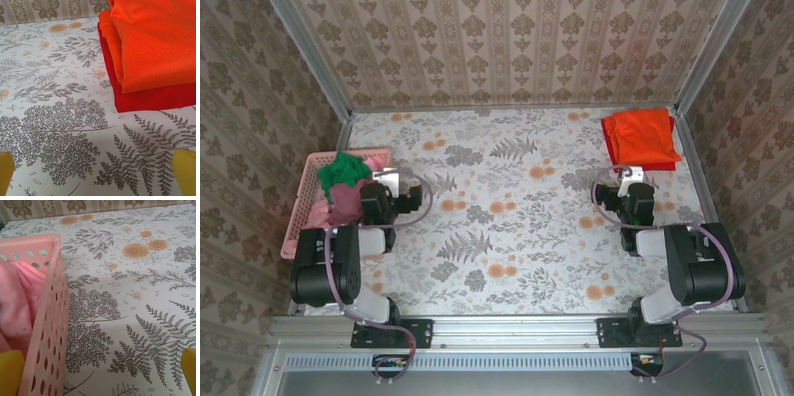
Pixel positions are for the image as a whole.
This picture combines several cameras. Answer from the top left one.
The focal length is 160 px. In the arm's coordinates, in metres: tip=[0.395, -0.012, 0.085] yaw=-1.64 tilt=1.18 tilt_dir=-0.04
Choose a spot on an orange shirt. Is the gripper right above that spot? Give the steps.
Orange shirt: pixel (172, 45)
Going straight down, the gripper lands at: (99, 188)
Offset right in the picture ~ 0.085 m
Offset up in the picture ~ 0.111 m
Picture right, in the arm's axes = (cos(yaw), sin(yaw)) = (cos(-1.64), sin(-1.64)) = (-0.069, -0.998)
Picture up, in the arm's axes = (-sin(yaw), cos(yaw)) = (0.998, -0.069)
Move = offset right * picture right + offset up * picture up = 0.085 * (-0.069, -0.998) + 0.111 * (0.998, -0.069) = (0.105, -0.092) m
Goal = tip + move = (0.395, -0.012) + (0.105, -0.092) = (0.500, -0.104) m
Length of the move = sqrt(0.105**2 + (-0.092)**2) = 0.140 m
Lined up (within 0.02 m)? 0.140 >= 0.02, so no
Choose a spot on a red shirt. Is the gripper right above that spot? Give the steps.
Red shirt: pixel (155, 98)
Going straight down, the gripper lands at: (99, 188)
Offset right in the picture ~ 0.072 m
Offset up in the picture ~ 0.088 m
Picture right, in the arm's axes = (cos(yaw), sin(yaw)) = (cos(-1.64), sin(-1.64)) = (-0.069, -0.998)
Picture up, in the arm's axes = (-sin(yaw), cos(yaw)) = (0.998, -0.069)
Move = offset right * picture right + offset up * picture up = 0.072 * (-0.069, -0.998) + 0.088 * (0.998, -0.069) = (0.083, -0.078) m
Goal = tip + move = (0.395, -0.012) + (0.083, -0.078) = (0.478, -0.090) m
Length of the move = sqrt(0.083**2 + (-0.078)**2) = 0.114 m
Lined up (within 0.02 m)? 0.114 >= 0.02, so no
